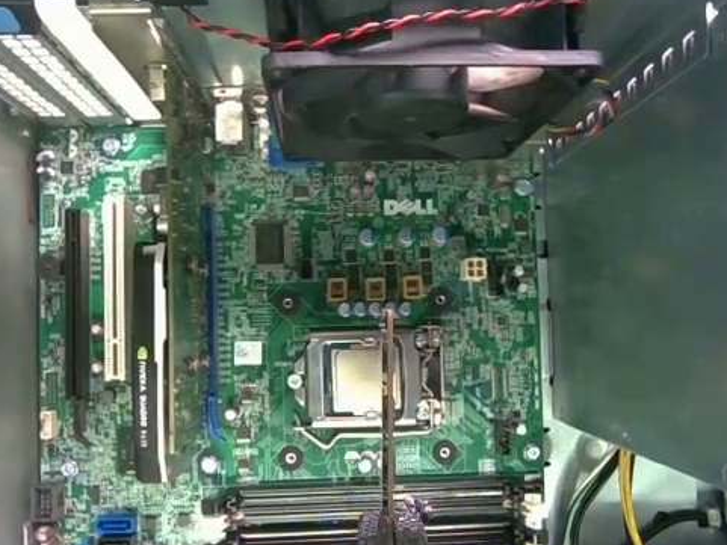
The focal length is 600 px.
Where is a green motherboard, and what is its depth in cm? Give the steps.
Pixel: (266, 264)
Opposite edges: (39, 365), (538, 350)
Apparent size = √((538 - 39)² + (365 - 350)²) = 499 px
Actual size ≈ 24.3 cm
Distance from the camera = focal length · actual size / apparent size = 600 · 24.3 / 499 = 29.2 cm
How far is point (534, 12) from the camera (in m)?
0.156
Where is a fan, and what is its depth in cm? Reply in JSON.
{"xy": [457, 91], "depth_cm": 18.8}
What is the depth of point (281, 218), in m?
0.295
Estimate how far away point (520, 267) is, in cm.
29.5
